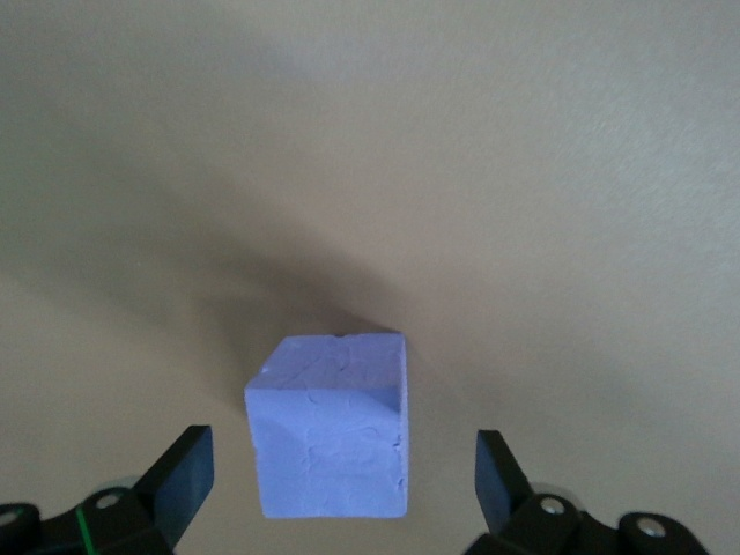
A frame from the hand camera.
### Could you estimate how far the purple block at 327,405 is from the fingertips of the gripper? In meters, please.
0.023

